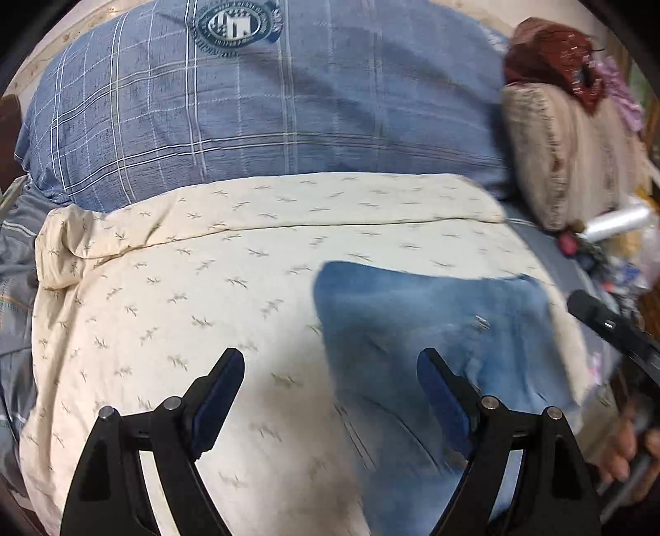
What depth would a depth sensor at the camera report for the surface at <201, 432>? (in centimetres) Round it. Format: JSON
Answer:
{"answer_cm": 6}
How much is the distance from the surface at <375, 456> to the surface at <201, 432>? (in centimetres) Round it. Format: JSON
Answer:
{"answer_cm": 13}
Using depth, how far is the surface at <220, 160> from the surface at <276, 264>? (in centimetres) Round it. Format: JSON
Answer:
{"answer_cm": 22}
